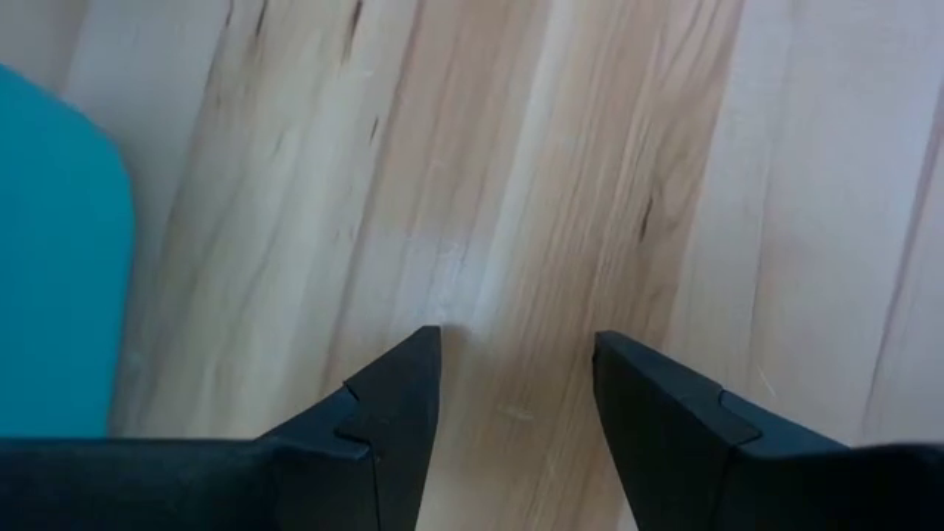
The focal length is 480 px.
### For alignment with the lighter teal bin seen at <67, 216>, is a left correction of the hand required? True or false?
True.

